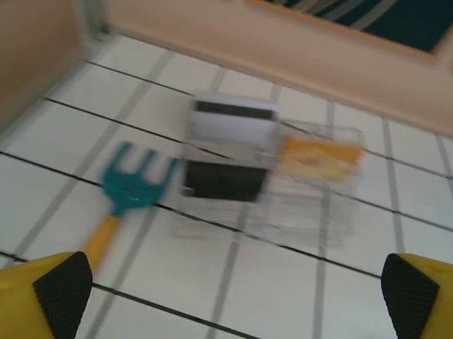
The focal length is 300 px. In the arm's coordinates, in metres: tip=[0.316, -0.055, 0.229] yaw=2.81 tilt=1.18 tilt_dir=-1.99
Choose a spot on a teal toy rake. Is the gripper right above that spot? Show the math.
Teal toy rake: pixel (131, 185)
Where the gripper would land: below the picture
Offset right in the picture ≈ -0.073 m
Offset up in the picture ≈ 0.157 m
Picture right, in the arm's axes = (cos(yaw), sin(yaw)) = (cos(2.81), sin(2.81)) = (-0.946, 0.326)
Picture up, in the arm's axes = (-sin(yaw), cos(yaw)) = (-0.326, -0.946)
Move = offset right * picture right + offset up * picture up = -0.073 * (-0.946, 0.326) + 0.157 * (-0.326, -0.946) = (0.018, -0.172) m
Goal = tip + move = (0.316, -0.055) + (0.018, -0.172) = (0.334, -0.227) m
Length of the move = sqrt(0.018^2 + (-0.172)^2) = 0.173 m
Lined up (within 0.02 m)? 0.173 >= 0.02, so no
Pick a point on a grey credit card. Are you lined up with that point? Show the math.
Grey credit card: pixel (232, 121)
Where the gripper would land: below the picture
Offset right in the picture ≈ 0.023 m
Offset up in the picture ≈ 0.196 m
Picture right, in the arm's axes = (cos(yaw), sin(yaw)) = (cos(2.81), sin(2.81)) = (-0.946, 0.326)
Picture up, in the arm's axes = (-sin(yaw), cos(yaw)) = (-0.326, -0.946)
Move = offset right * picture right + offset up * picture up = 0.023 * (-0.946, 0.326) + 0.196 * (-0.326, -0.946) = (-0.086, -0.178) m
Goal = tip + move = (0.316, -0.055) + (-0.086, -0.178) = (0.230, -0.233) m
Length of the move = sqrt((-0.086)^2 + (-0.178)^2) = 0.198 m
Lined up (within 0.02 m)? 0.198 >= 0.02, so no
